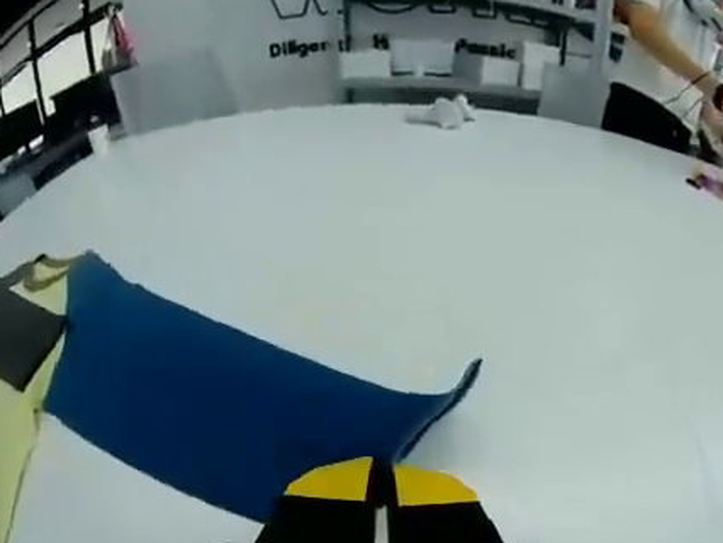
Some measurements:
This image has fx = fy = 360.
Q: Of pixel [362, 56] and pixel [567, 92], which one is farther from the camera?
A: pixel [362, 56]
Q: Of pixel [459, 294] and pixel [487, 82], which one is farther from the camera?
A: pixel [487, 82]
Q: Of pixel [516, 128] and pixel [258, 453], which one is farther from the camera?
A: pixel [516, 128]
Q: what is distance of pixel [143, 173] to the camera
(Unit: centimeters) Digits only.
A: 57.2
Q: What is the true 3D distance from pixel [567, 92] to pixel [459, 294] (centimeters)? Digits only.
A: 186.6
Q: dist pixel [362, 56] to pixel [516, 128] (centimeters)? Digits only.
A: 138.3
